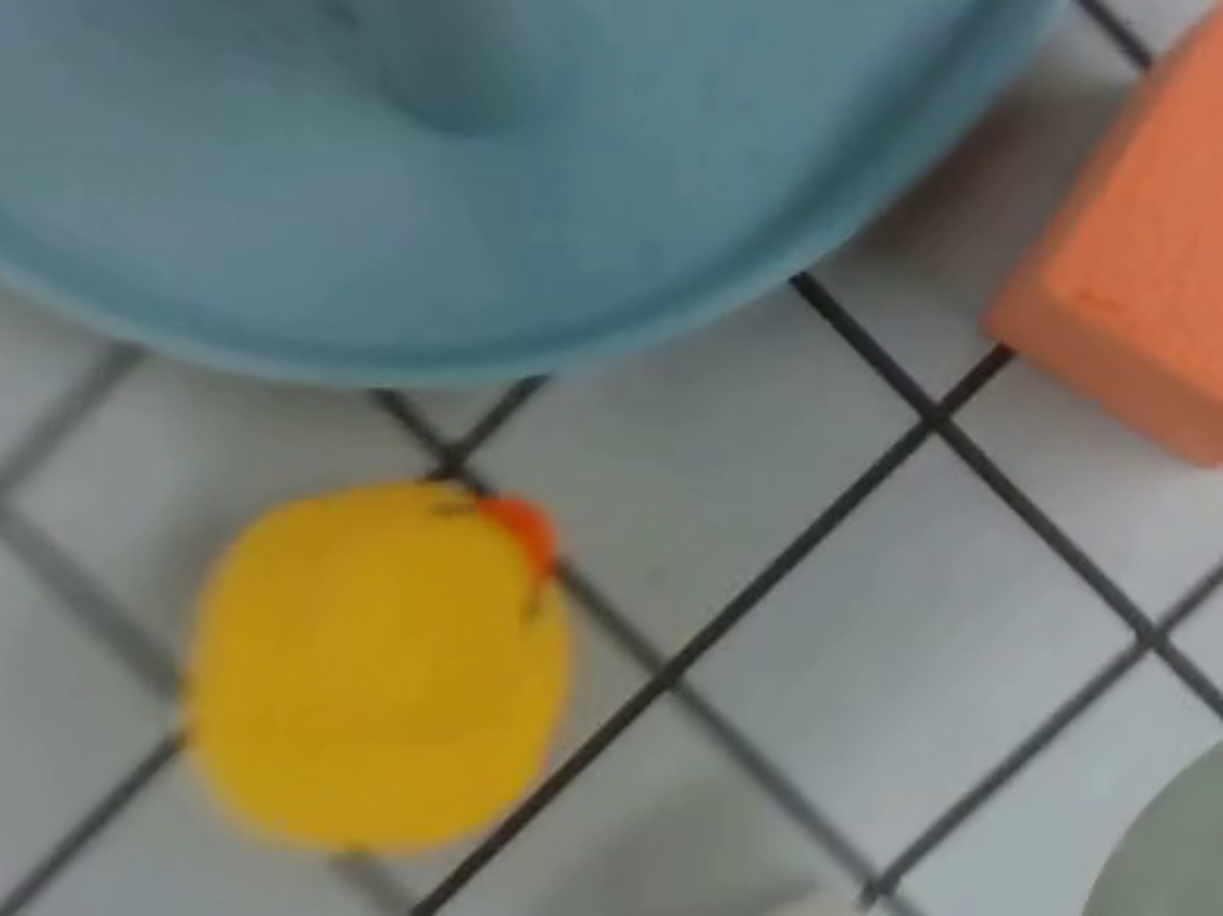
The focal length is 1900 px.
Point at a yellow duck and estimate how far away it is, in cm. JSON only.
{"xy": [376, 664], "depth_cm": 23.9}
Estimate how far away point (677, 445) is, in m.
0.259
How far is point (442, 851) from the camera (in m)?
0.266
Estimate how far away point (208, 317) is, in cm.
25.4
